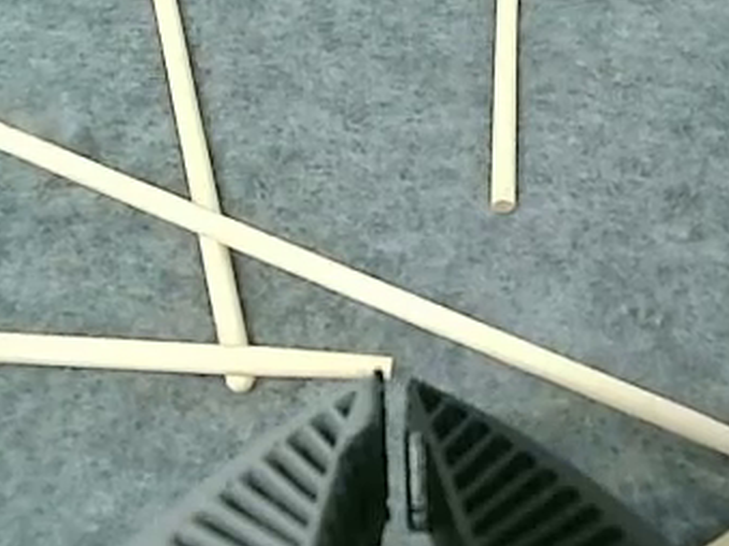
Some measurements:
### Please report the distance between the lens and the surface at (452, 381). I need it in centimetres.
20 centimetres.

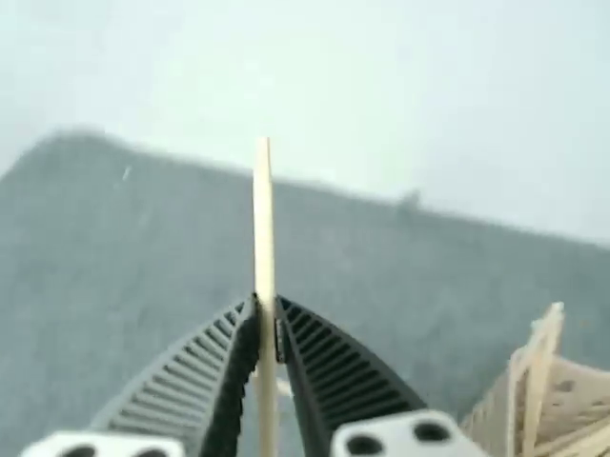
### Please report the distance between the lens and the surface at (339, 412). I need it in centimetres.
8 centimetres.

